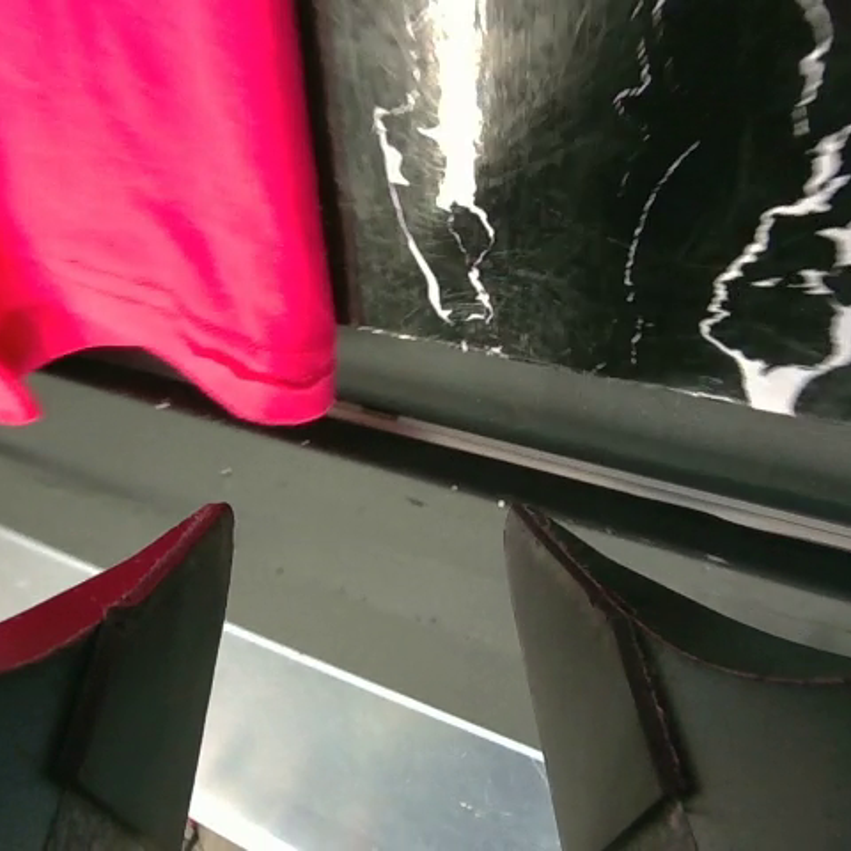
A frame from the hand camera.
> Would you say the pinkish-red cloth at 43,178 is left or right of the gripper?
Left for the pinkish-red cloth at 43,178.
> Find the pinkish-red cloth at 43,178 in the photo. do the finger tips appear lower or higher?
The finger tips are lower in the photo.
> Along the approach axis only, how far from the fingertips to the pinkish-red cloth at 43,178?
That'd be 6.8 centimeters.
